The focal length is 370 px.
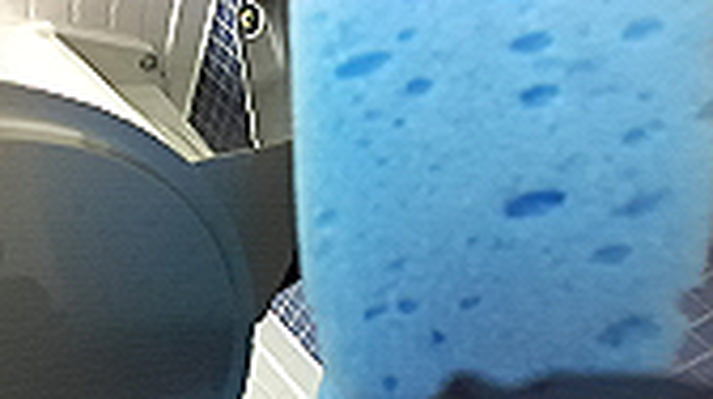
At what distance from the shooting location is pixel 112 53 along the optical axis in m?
0.84

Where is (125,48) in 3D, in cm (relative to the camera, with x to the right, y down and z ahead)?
(-51.1, -35.6, 85.2)

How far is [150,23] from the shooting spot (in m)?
0.86

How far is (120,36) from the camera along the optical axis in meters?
0.85

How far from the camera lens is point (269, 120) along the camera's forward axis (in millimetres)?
623

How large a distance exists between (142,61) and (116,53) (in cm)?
5.6

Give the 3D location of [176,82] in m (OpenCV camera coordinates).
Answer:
(-0.430, -0.303, 0.933)

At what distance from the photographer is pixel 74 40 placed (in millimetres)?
780

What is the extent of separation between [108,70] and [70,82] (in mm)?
132

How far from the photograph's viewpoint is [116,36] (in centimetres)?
84.7

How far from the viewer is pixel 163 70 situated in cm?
92.9

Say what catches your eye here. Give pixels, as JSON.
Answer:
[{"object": "blue sponge", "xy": [498, 193]}]

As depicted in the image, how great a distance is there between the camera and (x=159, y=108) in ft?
2.88
